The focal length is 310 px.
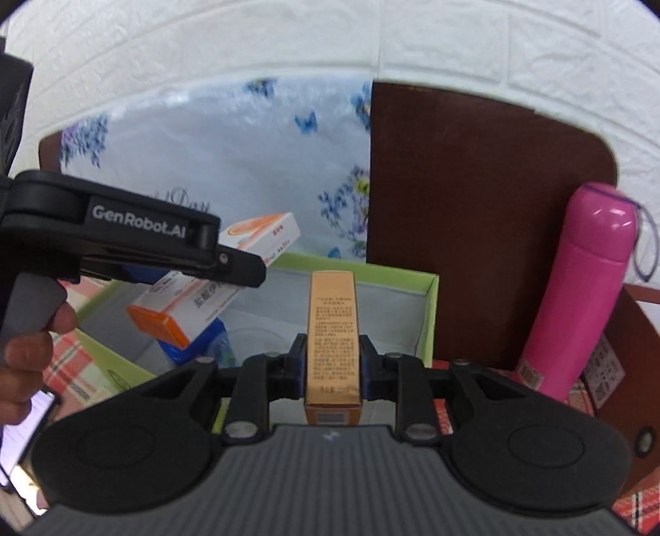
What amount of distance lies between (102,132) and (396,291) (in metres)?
0.397

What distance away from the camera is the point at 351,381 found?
0.105m

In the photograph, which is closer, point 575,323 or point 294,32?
point 575,323

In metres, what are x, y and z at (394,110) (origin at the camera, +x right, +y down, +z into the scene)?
(0.046, -0.116, 0.199)

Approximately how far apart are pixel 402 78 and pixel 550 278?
195 mm

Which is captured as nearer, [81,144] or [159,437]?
[159,437]

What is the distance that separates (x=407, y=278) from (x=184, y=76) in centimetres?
30.0

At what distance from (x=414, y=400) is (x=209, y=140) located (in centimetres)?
27.1

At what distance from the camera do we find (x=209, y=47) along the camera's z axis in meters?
0.224

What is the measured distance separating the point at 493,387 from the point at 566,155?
0.665 feet

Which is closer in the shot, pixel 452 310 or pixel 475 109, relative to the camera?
pixel 475 109

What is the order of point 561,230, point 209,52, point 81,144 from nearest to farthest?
point 561,230
point 209,52
point 81,144

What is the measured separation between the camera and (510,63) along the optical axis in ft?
0.551

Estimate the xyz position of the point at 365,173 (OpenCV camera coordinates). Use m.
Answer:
(0.026, -0.074, 0.229)

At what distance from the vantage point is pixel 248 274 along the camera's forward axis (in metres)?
0.146

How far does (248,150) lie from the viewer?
245 mm

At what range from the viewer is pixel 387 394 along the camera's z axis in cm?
9.4

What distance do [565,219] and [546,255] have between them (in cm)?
4.5

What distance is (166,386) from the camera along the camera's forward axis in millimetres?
72

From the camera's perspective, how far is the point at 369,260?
0.264m

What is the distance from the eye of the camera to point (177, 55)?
235 millimetres

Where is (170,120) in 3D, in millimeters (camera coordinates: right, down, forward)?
(-162, -149, 250)

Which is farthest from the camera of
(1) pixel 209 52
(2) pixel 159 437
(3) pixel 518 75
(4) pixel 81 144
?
(4) pixel 81 144
